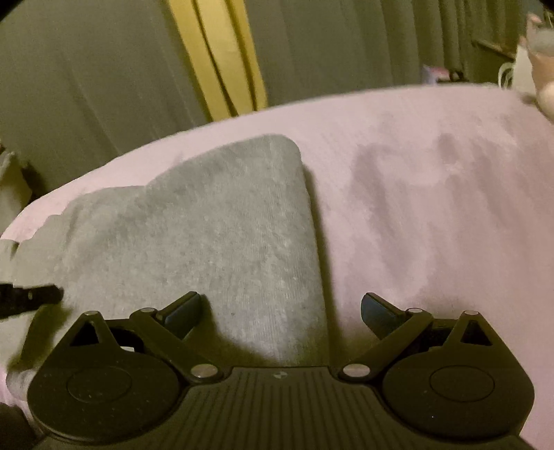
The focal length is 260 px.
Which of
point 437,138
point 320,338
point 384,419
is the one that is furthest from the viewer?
point 437,138

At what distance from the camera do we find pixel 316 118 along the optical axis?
29.3cm

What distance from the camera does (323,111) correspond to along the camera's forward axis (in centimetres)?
30.2

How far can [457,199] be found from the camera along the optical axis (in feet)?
0.536

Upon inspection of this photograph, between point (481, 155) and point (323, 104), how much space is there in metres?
0.217

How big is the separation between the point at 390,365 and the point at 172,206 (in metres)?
0.187

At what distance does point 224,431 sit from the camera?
3.8 centimetres

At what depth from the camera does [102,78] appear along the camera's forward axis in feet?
2.386

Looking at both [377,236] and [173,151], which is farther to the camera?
[173,151]

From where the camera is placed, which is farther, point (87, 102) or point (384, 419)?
point (87, 102)

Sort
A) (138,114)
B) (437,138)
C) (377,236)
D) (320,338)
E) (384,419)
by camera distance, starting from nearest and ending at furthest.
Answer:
(384,419) → (320,338) → (377,236) → (437,138) → (138,114)

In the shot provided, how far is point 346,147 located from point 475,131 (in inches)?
6.04

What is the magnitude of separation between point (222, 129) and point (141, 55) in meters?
0.814

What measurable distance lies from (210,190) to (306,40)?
868 mm

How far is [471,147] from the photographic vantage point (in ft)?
0.630

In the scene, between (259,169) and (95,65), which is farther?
(95,65)

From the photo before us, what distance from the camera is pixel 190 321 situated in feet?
0.392

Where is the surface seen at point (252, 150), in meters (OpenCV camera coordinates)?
(-0.024, -0.070, 0.197)

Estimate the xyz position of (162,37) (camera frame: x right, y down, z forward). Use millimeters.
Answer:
(-449, -752, 671)

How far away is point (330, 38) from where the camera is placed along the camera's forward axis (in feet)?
2.335

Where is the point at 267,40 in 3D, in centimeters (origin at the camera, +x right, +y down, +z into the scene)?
(-5.5, -70.4, 72.2)

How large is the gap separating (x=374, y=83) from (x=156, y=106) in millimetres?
901

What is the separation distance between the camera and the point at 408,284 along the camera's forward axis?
13.9 centimetres
